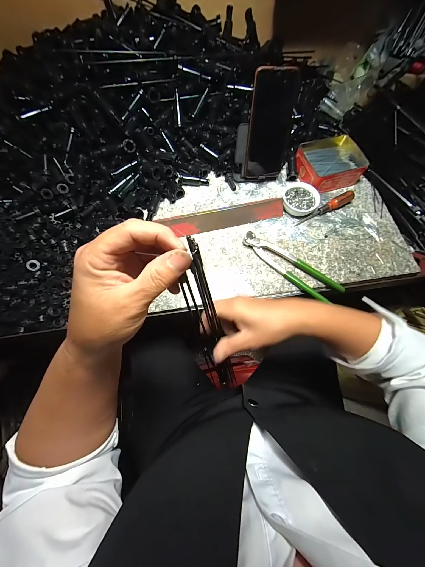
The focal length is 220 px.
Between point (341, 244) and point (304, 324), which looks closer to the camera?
point (304, 324)

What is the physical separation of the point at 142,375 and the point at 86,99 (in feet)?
1.88

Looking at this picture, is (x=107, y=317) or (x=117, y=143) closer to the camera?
(x=107, y=317)

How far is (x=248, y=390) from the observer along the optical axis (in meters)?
0.33

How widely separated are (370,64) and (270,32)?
25.7cm

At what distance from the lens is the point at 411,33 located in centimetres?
48.3

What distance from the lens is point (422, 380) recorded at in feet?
0.84

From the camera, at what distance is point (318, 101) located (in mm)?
566

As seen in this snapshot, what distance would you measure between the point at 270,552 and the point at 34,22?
0.89 m

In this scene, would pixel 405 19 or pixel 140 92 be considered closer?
pixel 140 92

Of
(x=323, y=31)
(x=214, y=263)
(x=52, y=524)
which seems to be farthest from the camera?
(x=323, y=31)

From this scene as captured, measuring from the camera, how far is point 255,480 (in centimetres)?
20.8

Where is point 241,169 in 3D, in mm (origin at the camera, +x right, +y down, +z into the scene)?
(61, -244, 469)

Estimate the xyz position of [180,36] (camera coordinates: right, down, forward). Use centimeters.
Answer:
(-6.2, -48.5, 43.1)

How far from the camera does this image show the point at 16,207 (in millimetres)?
382

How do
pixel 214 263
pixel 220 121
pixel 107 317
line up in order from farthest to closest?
pixel 220 121, pixel 214 263, pixel 107 317

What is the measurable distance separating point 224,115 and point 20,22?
1.502ft

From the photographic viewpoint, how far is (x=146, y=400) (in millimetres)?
470

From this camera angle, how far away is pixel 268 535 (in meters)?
0.16

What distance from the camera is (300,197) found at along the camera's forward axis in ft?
1.52

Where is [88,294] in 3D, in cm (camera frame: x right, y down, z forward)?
(-8.5, 0.7, 15.0)

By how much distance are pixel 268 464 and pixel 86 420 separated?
0.19 metres

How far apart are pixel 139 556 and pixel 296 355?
15.42 inches
